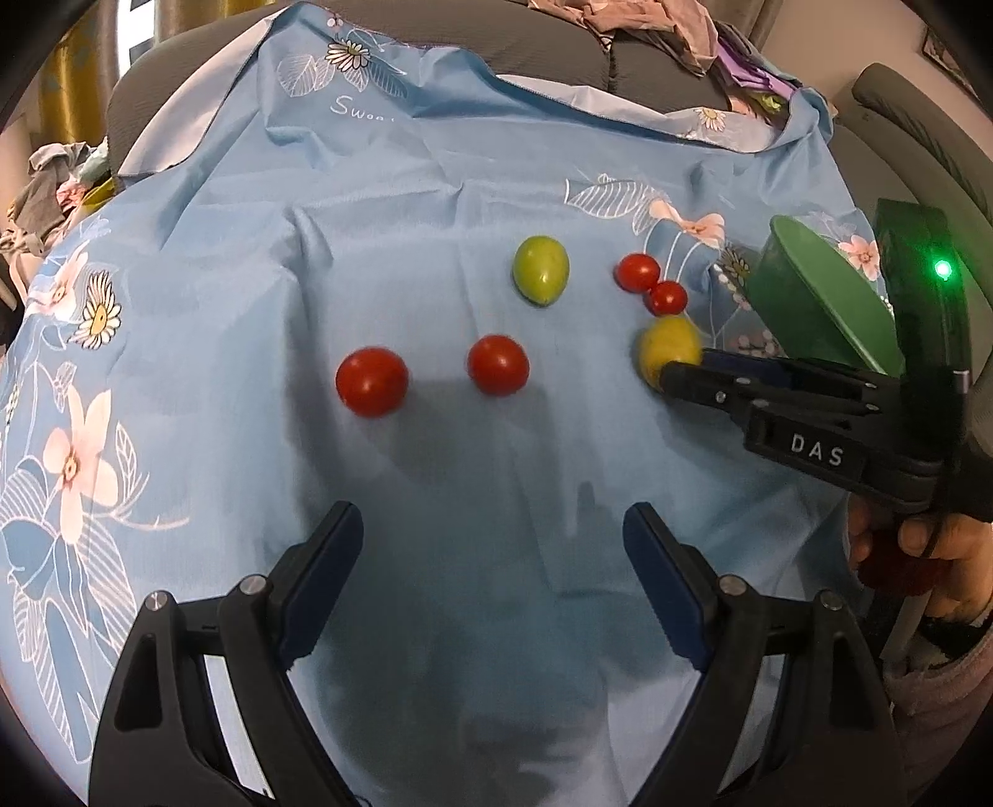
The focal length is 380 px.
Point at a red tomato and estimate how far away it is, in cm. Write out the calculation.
Position in the image: (370, 379)
Endpoints: (372, 347), (372, 417)
Apparent size = 417 − 347 = 70 px
Actual size ≈ 2.9 cm
Distance from the camera = focal length × actual size / apparent size = 380 × 2.9 / 70 = 15.7 cm
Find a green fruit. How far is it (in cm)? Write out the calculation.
Position in the image: (539, 262)
Endpoints: (512, 270), (568, 270)
Apparent size = 568 − 512 = 56 px
Actual size ≈ 3.2 cm
Distance from the camera = focal length × actual size / apparent size = 380 × 3.2 / 56 = 21.7 cm
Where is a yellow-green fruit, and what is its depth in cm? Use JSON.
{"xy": [670, 340], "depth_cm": 18.4}
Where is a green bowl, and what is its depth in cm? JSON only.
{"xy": [815, 303], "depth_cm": 17.9}
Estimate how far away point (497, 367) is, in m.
0.167
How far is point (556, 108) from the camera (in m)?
0.417
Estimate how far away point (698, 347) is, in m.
0.185
